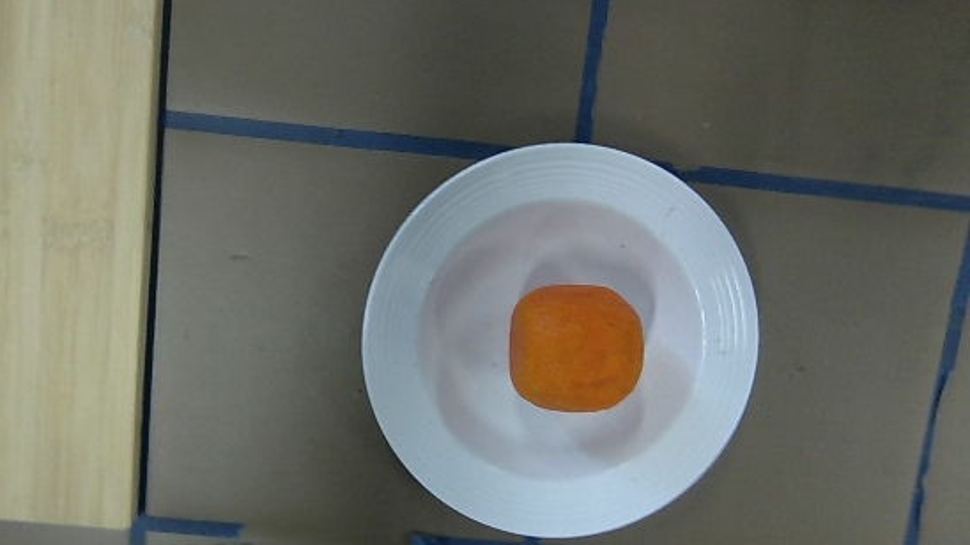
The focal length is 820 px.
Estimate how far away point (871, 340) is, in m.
0.506
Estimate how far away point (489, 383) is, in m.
0.493
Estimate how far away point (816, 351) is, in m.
0.506
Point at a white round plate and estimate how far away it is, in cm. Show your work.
Location: (535, 216)
Edges: (363, 340), (756, 340)
Span in pixels = 756 − 363 = 393 px
Physical span ≈ 22.6 cm
Distance from the camera = focal length × physical span / span in pixels = 820 × 22.6 / 393 = 47.2 cm
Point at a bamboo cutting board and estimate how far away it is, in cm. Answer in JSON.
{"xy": [0, 30], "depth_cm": 44.5}
